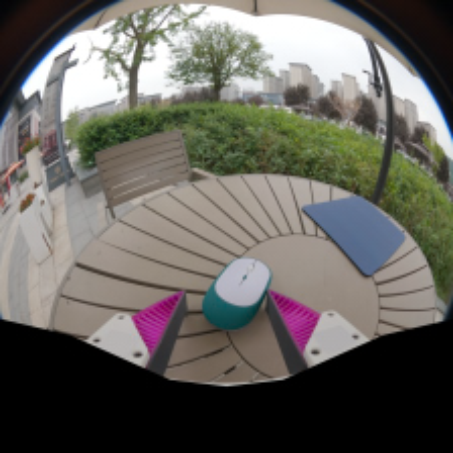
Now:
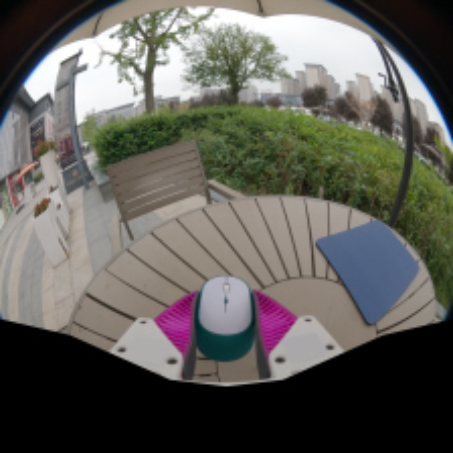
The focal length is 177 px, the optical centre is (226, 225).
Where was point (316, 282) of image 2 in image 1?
[307, 238]
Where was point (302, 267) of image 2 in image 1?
[292, 227]
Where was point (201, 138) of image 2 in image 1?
[182, 132]
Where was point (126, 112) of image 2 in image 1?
[107, 109]
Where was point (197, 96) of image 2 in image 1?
[178, 93]
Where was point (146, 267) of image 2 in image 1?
[140, 233]
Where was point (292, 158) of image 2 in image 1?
[272, 152]
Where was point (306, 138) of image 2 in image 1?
[286, 133]
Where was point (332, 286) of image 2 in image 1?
[323, 242]
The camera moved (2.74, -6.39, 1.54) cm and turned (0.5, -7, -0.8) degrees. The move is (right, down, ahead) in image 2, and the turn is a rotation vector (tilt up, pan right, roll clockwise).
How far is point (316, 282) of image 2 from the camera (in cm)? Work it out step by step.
Same point in image 1: (307, 238)
Lens distortion: too large to triangulate
Depth by eye ≈ 24.7 cm
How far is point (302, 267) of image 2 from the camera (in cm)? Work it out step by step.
Same point in image 1: (292, 227)
Lens distortion: too large to triangulate
Depth by eye ≈ 27.4 cm
